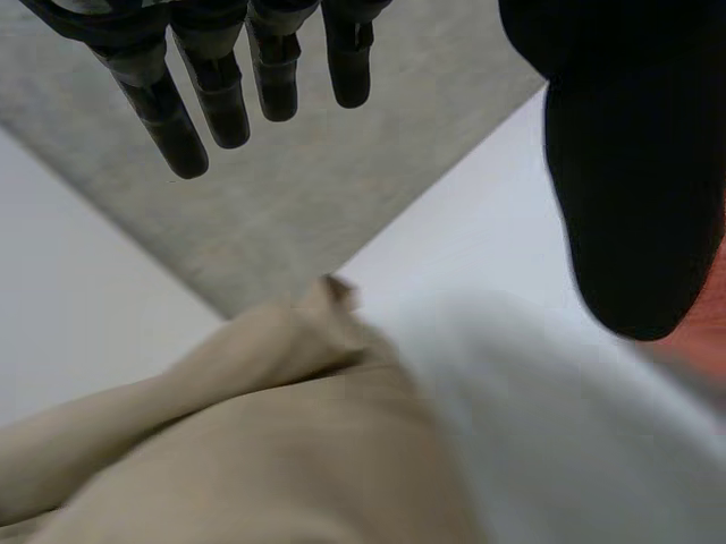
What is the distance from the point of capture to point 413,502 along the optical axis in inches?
4.72

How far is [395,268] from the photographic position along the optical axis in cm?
47.7

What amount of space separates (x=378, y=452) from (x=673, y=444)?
0.521 feet

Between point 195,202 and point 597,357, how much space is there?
1.681 feet

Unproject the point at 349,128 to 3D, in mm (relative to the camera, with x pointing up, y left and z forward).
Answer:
(192, 18, 579)

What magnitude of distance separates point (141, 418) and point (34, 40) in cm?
56.7

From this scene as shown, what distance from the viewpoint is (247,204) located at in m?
0.599

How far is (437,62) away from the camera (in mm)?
563

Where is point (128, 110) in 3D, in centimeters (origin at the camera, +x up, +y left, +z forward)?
(20.4, 29.0, 54.5)

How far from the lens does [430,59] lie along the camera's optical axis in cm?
56.0

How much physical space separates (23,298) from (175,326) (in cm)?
17.2

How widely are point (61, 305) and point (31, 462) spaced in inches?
12.05

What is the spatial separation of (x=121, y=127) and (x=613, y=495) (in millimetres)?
614

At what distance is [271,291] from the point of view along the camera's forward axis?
0.645m

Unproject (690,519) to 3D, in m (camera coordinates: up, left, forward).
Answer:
(-0.101, -0.135, 0.183)

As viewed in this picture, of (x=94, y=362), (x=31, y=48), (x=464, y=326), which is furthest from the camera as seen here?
(x=31, y=48)

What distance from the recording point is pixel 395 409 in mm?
162

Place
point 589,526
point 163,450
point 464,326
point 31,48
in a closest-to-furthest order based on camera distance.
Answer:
point 163,450 < point 589,526 < point 464,326 < point 31,48

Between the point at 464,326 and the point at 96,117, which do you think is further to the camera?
the point at 96,117

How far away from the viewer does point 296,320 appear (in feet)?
0.571

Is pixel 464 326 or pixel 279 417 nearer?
pixel 279 417

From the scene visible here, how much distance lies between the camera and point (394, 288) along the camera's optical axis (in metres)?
0.442
